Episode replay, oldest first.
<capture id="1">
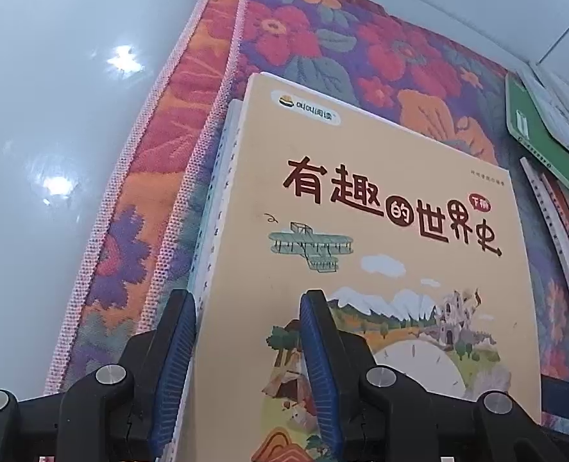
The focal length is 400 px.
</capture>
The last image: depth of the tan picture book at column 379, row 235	162 millimeters
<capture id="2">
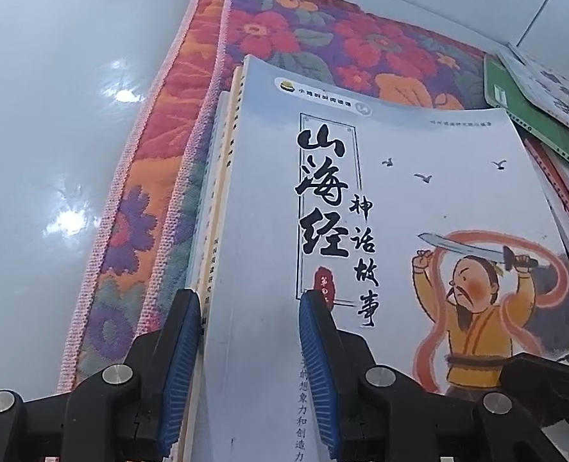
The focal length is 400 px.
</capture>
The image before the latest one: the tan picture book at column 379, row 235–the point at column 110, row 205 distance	113 millimeters
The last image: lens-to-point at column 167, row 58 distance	227 millimeters
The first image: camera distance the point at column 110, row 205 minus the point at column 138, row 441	88 millimeters
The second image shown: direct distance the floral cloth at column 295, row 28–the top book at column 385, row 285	213 millimeters
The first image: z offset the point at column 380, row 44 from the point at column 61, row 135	107 millimeters
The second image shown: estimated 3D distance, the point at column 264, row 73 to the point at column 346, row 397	165 millimeters
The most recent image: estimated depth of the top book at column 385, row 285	151 millimeters
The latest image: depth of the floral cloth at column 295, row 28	271 millimeters
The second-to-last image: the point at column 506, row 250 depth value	188 millimeters
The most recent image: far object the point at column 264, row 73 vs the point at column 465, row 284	the point at column 264, row 73
